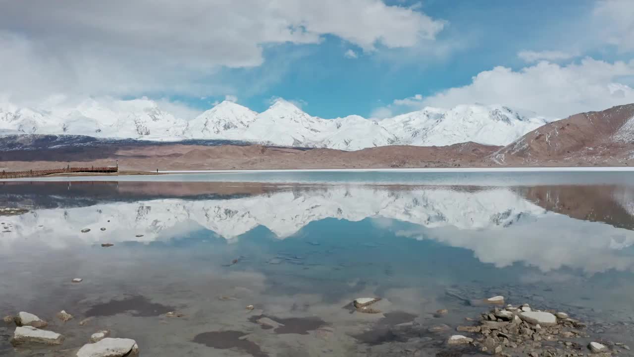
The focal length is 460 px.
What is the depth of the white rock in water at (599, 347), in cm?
866.4
